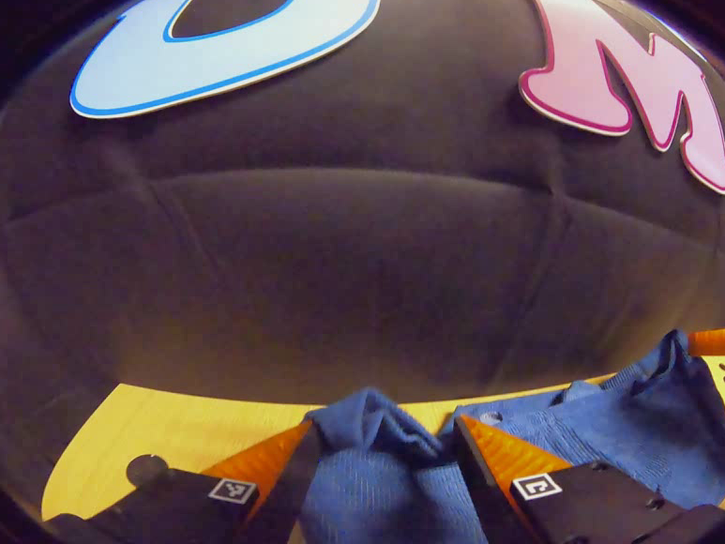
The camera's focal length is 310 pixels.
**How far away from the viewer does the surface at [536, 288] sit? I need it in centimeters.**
23.0

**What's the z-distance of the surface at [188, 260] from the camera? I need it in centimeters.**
21.6

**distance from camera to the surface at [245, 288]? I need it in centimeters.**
22.8

